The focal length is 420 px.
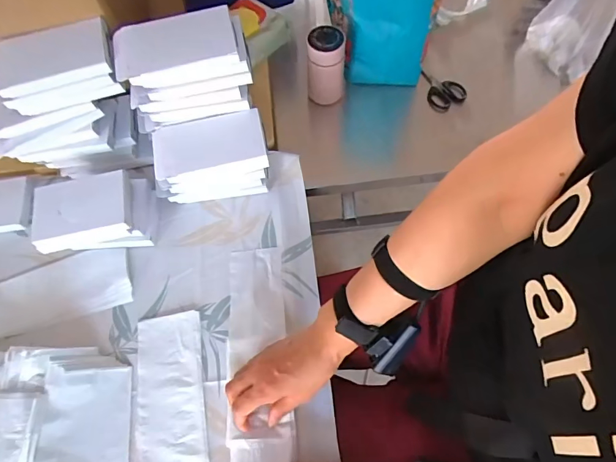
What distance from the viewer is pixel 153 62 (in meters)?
0.521

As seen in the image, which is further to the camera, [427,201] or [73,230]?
[73,230]

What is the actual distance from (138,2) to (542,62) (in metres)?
0.796

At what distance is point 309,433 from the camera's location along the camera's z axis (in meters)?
0.498

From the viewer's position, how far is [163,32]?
533mm

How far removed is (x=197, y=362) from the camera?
545 millimetres

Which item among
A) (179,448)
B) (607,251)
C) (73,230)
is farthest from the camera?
(73,230)

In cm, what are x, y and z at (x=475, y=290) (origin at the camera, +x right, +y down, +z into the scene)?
(15.9, 5.6, 39.6)

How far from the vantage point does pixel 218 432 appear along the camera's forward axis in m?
0.508

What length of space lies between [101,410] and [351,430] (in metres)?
0.310

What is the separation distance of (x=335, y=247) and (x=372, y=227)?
0.149 m

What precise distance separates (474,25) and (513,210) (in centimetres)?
72.1

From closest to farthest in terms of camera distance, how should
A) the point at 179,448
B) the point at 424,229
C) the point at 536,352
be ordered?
the point at 536,352
the point at 424,229
the point at 179,448

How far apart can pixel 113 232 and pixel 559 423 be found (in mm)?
539

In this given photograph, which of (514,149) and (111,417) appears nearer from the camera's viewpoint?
(514,149)

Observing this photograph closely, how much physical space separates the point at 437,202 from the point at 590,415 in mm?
191

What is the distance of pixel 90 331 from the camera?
57.4 centimetres

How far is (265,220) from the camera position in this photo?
625 mm

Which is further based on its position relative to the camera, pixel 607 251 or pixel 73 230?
pixel 73 230

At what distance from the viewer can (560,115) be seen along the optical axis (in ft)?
0.980

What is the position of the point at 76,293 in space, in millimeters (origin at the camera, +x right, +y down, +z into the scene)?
(-328, 89, 585)

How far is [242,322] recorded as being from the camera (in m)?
0.557

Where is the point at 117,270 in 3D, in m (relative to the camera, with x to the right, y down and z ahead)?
(-0.271, 0.057, 0.586)
